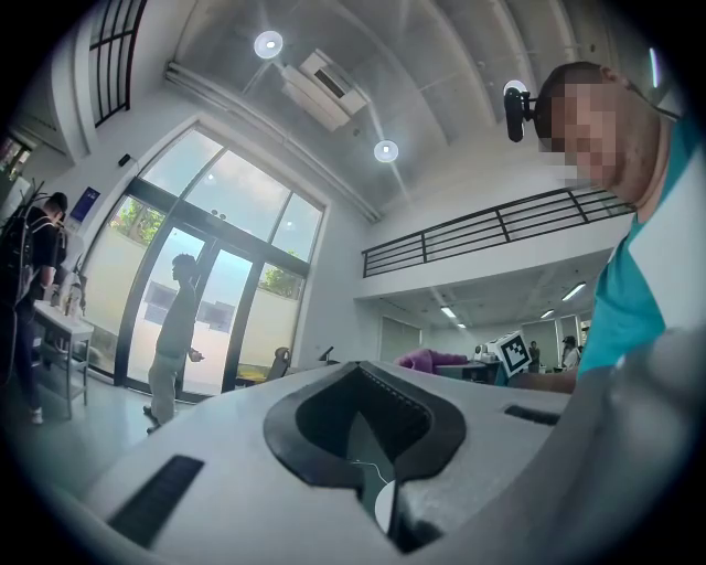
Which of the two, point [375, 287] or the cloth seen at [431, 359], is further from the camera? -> point [375, 287]
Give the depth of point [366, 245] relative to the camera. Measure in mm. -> approx. 4608 mm
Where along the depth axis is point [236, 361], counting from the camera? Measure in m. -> approx. 2.116 m
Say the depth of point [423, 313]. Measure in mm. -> approx. 5902 mm
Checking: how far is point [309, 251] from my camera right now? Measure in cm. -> approx. 360.8 cm
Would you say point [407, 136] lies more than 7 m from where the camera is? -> no
